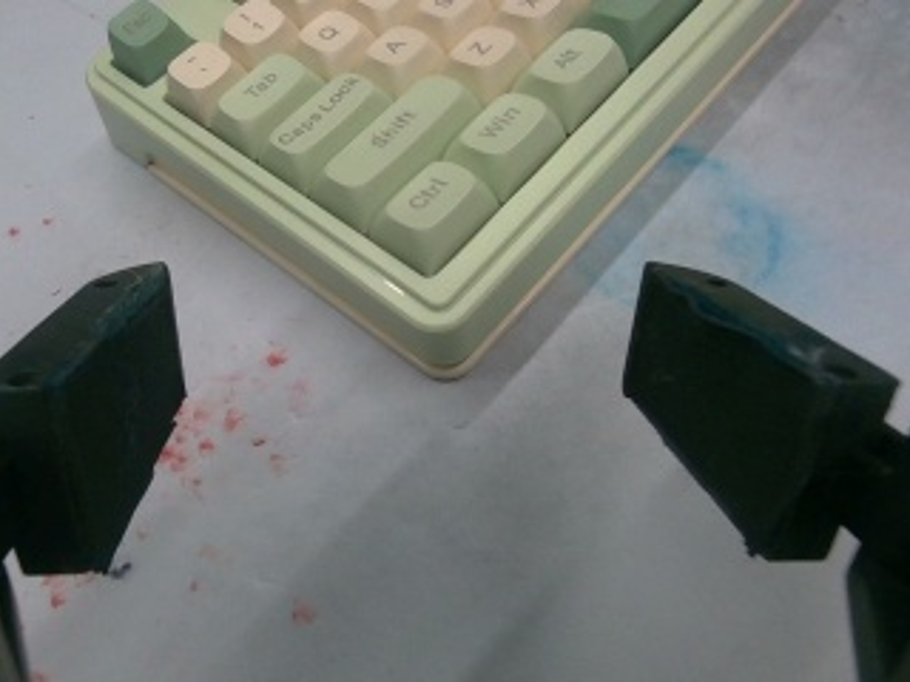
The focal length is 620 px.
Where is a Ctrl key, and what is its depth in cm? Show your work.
Location: (433, 217)
Endpoints: (395, 256), (471, 175)
Apparent size = √((471 - 395)² + (256 - 175)²) = 111 px
Physical size ≈ 2.2 cm
Depth = focal length × physical size / apparent size = 620 × 2.2 / 111 = 12.3 cm
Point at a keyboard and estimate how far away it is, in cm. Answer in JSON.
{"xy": [416, 140], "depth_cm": 13.3}
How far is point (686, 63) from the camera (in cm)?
14.0
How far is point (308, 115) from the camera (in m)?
0.144
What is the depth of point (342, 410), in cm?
13.9
